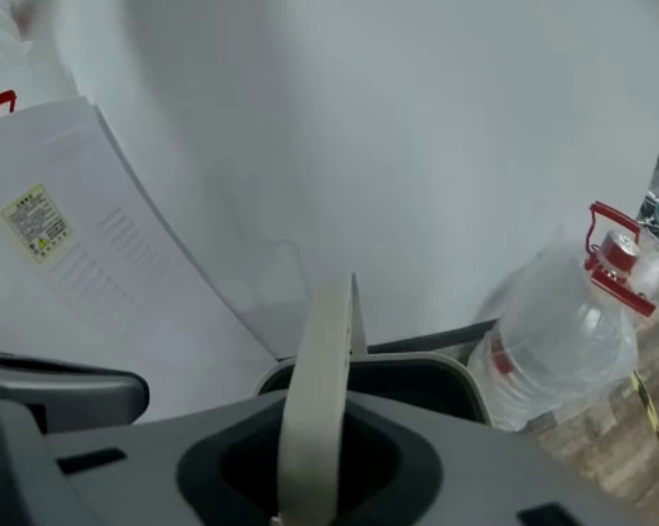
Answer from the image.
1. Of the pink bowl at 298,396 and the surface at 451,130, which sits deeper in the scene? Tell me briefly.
No pink bowl in view, so I can't say.
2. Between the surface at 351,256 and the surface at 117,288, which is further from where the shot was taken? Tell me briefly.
The surface at 351,256 is further away.
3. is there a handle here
Yes
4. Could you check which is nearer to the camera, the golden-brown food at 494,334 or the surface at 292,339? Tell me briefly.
I can't find the golden-brown food in this picture.
